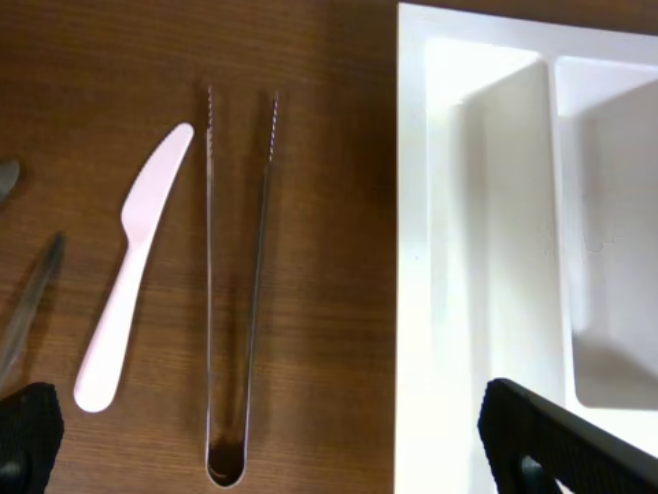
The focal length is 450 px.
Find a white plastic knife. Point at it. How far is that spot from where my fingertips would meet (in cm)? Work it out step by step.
Where the fingertips would meet: pixel (269, 406), depth ≈ 9.5 cm
White plastic knife: pixel (150, 192), depth ≈ 26.3 cm
Forward = object depth − fingertip depth = 26.3 − 9.5 = 16.8 cm
Right of the fingertips ≈ -7.2 cm
Down from the fingertips ≈ -6.7 cm
Distance = √(forward² + right² + down²) = √(16.8² + (-7.2)² + (-6.7)²) = 19.5 cm
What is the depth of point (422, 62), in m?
0.24
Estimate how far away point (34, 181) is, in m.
0.26
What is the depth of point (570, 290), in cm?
28.5
